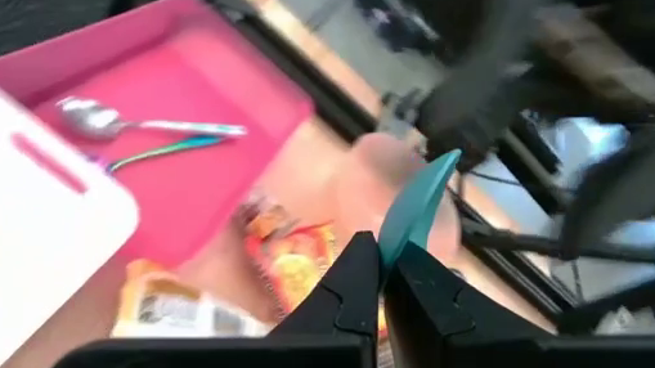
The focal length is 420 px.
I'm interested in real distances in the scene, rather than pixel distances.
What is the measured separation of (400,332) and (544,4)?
0.348 feet

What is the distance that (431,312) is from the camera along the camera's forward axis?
65 millimetres

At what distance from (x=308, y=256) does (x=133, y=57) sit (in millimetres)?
273

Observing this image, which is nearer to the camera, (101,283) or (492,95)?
(492,95)

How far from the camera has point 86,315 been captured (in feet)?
0.948

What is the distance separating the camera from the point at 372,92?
2.358 ft

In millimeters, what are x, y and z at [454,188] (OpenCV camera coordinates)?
(211, 7, 685)

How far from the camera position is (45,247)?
29.3 cm

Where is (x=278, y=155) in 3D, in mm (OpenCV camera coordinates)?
(-57, -34, 490)

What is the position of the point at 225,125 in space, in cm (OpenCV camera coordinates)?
(-10.9, -6.3, 44.8)

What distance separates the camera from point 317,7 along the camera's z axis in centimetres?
274.5

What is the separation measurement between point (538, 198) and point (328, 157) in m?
0.536

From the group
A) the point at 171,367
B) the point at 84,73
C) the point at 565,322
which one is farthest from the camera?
the point at 565,322

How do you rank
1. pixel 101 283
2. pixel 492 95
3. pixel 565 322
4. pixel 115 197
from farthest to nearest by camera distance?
pixel 565 322, pixel 101 283, pixel 115 197, pixel 492 95

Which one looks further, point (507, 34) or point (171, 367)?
point (507, 34)

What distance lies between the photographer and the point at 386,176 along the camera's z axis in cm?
55.3

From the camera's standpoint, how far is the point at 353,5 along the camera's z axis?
10.438 ft

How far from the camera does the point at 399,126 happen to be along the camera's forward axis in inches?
26.40

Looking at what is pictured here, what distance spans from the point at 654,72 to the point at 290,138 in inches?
15.10

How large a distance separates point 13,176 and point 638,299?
2.492 ft

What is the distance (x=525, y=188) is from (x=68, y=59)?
81.7cm

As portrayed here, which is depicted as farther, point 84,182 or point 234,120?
point 234,120

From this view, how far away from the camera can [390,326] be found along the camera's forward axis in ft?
0.296
